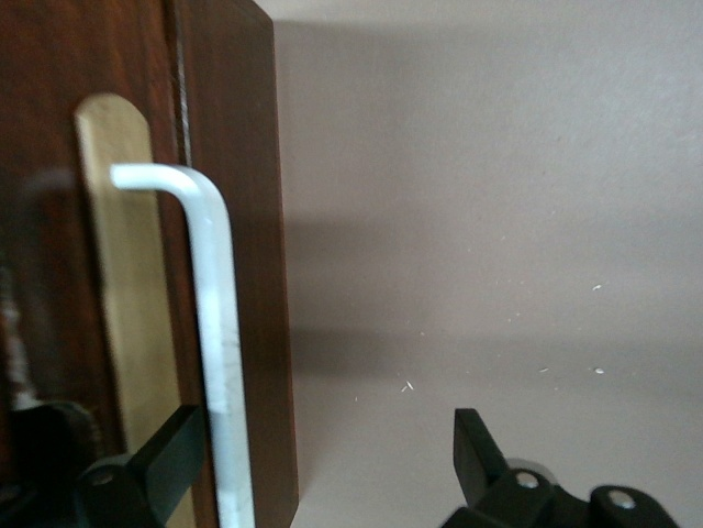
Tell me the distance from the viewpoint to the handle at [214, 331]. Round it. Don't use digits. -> fourteen centimetres
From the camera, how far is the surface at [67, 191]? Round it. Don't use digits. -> twelve centimetres
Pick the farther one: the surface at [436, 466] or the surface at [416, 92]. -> the surface at [436, 466]
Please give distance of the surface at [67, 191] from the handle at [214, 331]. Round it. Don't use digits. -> six centimetres
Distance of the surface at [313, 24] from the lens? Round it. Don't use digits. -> twenty-five centimetres
